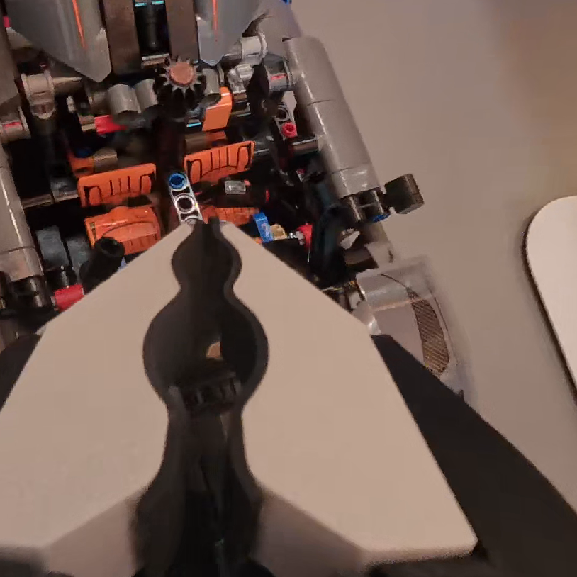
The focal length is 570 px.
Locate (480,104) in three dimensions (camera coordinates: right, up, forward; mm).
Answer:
(83, 82, 270)

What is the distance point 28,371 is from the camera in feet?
0.271

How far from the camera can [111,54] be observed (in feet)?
0.462

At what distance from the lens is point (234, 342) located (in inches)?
4.18

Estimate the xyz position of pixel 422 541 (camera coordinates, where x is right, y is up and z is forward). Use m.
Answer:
(0.014, -0.029, 0.068)

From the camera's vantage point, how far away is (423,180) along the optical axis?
9.74 inches

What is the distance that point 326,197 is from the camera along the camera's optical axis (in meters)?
0.165

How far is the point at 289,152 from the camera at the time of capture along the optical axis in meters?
0.169

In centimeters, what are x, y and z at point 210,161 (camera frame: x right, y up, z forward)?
(-2.4, 3.6, 16.3)

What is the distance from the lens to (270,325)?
99 millimetres

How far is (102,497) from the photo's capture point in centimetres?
6.6

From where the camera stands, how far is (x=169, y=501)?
7.2 cm
